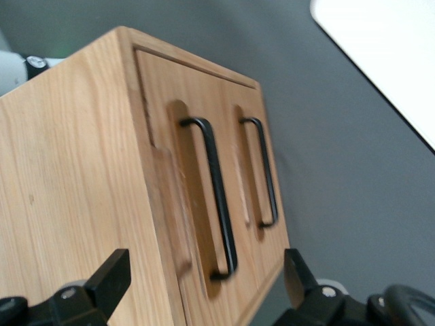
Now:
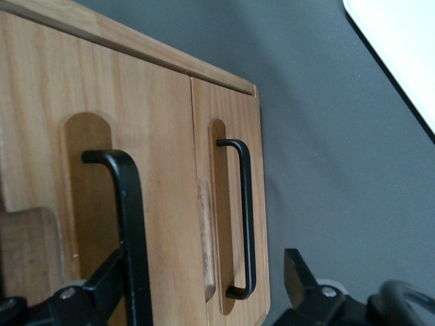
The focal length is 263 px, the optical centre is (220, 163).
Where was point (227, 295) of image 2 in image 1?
[259, 227]
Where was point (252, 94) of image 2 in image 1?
[255, 88]
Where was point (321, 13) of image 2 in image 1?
[299, 24]
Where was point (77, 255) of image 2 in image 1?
[185, 176]
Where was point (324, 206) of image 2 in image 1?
[320, 164]
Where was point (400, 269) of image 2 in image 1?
[381, 200]
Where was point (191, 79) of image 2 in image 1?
[219, 79]
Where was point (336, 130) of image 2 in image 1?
[321, 106]
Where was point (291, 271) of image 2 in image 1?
on the gripper
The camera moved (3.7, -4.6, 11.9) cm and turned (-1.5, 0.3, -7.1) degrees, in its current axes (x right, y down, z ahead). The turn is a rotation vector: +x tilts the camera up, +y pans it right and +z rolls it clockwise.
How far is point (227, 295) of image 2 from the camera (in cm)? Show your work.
Same point in image 1: (259, 227)
Lens distortion: small
Without the rotation = (259, 227) rotated by (1.5, -0.3, 7.1) degrees = (250, 224)
Parallax in y = 224 − 295 = -71 px
Pixels from centre = 224 − 163 = 61 px
Depth = (focal length × move down − pixels from centre × move ahead) / parallax = (263 × (-4.6) − 61 × 11.9) / (-71) = (-1209.8 − 725.9) / (-71) = -1935.7 / (-71) = 27.3 cm
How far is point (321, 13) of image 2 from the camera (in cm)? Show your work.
Same point in image 1: (299, 24)
Lens distortion: small
Without the rotation = (299, 24) rotated by (1.5, -0.3, 7.1) degrees = (316, 26)
Parallax in y = 26 − 13 = 13 px
Pixels from centre = 26 − 163 = -137 px
Depth = (focal length × move down − pixels from centre × move ahead) / parallax = (263 × (-4.6) − (-137) × 11.9) / 13 = (-1209.8 − (-1630.3)) / 13 = 420.5 / 13 = 32.3 cm
